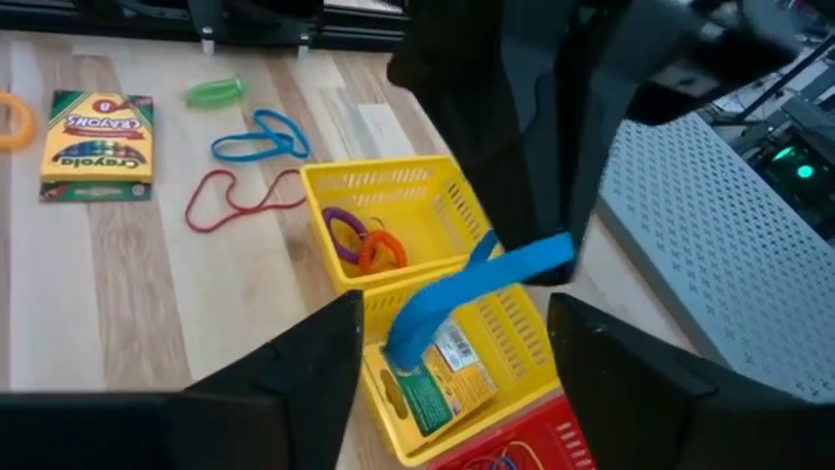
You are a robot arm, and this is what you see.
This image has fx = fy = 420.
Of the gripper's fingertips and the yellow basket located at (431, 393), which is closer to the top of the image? The gripper's fingertips.
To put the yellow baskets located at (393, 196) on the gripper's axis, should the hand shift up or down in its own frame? down
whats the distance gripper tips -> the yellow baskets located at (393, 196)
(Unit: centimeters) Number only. 30.2
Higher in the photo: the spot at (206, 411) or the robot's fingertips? The robot's fingertips.
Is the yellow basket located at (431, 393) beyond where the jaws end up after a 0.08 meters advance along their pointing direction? Yes.
